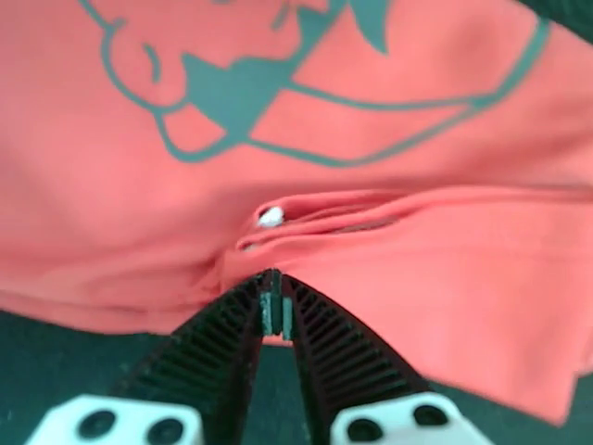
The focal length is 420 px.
the point at (567, 18) z distance from camera:
136 mm
the point at (384, 391) ↔ the point at (335, 346) distance:
16 mm
the point at (125, 353)-the point at (335, 346) closer to camera:
the point at (335, 346)
closer to viewer the point at (521, 412) vs the point at (384, 391):
the point at (384, 391)
